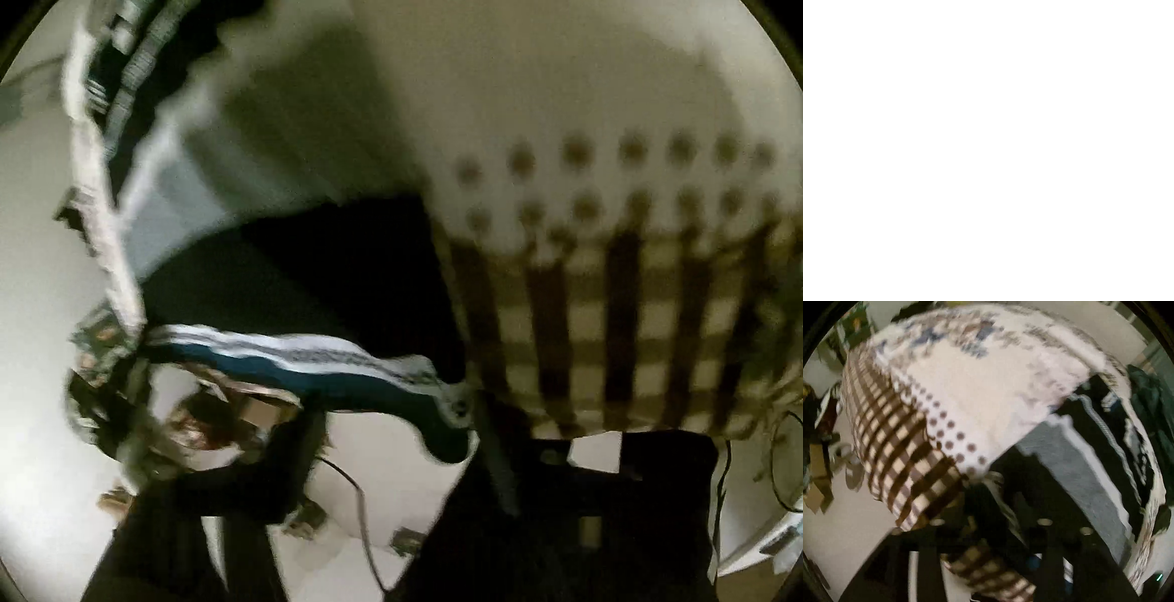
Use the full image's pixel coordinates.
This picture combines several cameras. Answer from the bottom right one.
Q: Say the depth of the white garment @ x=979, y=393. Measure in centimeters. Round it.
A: Maybe 19 centimeters.
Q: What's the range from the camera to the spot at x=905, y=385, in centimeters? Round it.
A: Approximately 18 centimeters.
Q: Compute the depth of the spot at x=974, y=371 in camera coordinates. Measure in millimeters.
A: About 197 millimeters.
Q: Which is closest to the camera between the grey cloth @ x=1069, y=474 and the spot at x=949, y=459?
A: The spot at x=949, y=459, it seems.
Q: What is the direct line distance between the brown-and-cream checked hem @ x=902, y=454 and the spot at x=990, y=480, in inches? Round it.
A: Close to 4 inches.
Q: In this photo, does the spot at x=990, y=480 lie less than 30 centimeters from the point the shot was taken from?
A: Yes.
